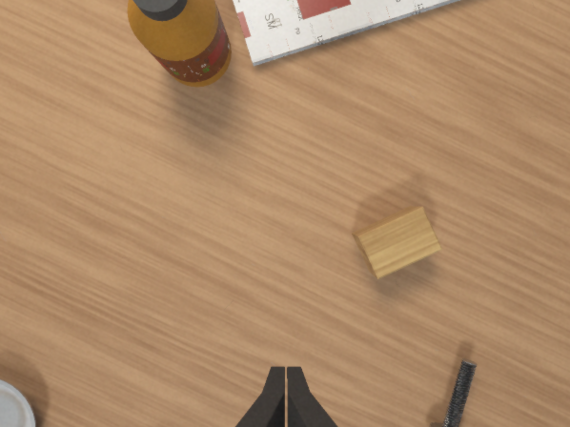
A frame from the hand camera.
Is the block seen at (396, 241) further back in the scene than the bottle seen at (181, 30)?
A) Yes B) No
A)
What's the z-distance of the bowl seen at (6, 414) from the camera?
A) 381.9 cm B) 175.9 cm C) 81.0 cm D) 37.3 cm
D)
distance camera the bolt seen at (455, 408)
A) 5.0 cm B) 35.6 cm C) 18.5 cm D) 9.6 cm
B)
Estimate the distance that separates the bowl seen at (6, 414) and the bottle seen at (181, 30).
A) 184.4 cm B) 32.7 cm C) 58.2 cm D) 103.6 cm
B)
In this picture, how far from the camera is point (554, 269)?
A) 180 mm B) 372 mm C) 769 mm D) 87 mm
B)
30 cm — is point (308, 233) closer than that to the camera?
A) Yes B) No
B)
